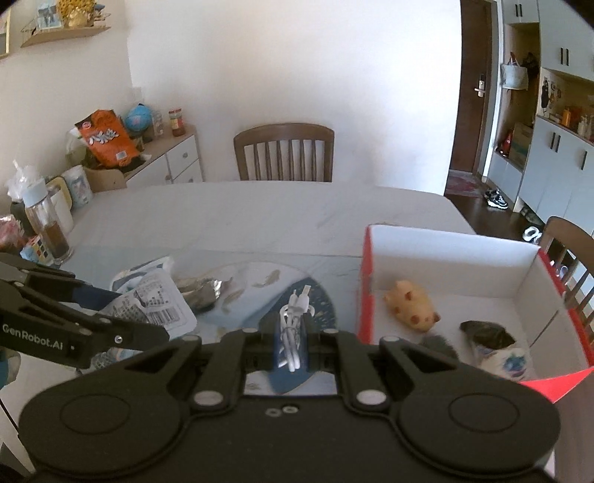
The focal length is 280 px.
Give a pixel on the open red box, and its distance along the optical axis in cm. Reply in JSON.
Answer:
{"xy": [446, 260], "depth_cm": 33.9}

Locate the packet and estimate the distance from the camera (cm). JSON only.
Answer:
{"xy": [163, 304], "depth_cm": 18.7}

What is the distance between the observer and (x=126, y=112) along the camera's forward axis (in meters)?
1.111

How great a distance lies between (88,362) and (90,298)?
101 millimetres

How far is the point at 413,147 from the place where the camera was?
1.176 metres

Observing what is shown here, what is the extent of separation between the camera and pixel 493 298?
0.352 metres

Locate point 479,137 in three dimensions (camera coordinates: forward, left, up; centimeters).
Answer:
(235.9, -209.2, 129.4)

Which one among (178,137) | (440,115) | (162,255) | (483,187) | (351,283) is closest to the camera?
(351,283)

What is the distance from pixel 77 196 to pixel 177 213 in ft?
1.486

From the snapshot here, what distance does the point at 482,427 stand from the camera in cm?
3.7

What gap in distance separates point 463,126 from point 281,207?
285.9 cm

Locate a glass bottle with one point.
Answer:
(48, 223)

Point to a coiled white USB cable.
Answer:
[293,315]

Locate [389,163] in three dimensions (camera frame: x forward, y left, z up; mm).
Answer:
(1248, -482, 442)

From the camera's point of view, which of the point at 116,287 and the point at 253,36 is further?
the point at 253,36

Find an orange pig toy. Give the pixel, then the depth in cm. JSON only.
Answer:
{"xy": [410, 306], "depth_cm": 31.7}

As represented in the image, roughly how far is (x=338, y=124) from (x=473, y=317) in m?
1.087

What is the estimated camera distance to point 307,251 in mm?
477

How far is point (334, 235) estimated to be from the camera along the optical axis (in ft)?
1.675

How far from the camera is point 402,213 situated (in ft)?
1.849

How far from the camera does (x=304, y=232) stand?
1.719 ft

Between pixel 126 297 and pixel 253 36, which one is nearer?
pixel 126 297
